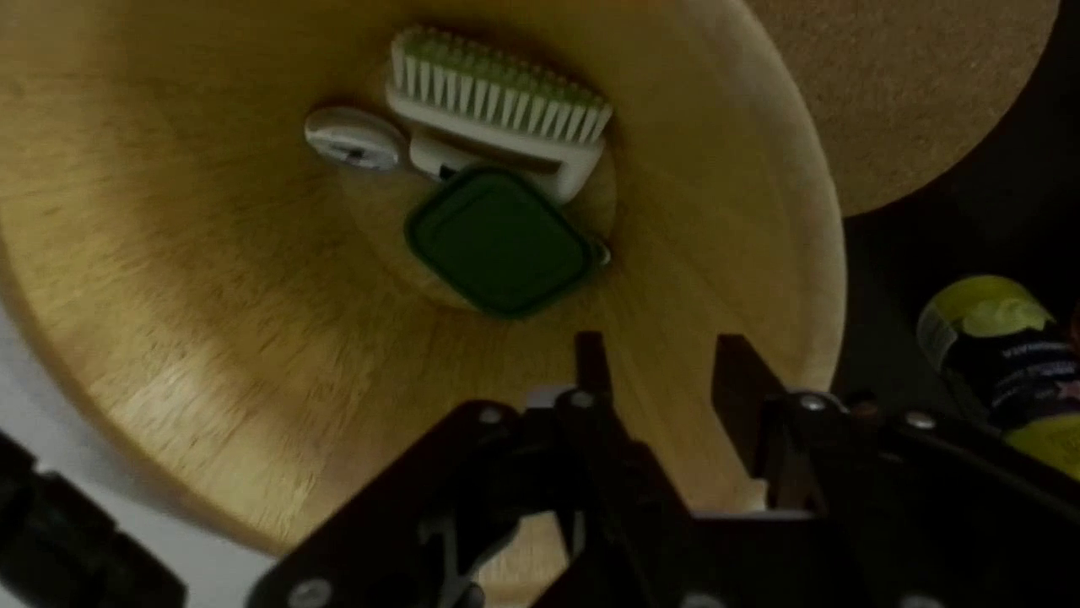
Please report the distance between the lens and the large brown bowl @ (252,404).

31.2 centimeters

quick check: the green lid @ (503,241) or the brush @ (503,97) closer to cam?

The brush

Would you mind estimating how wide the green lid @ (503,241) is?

8.9 centimeters

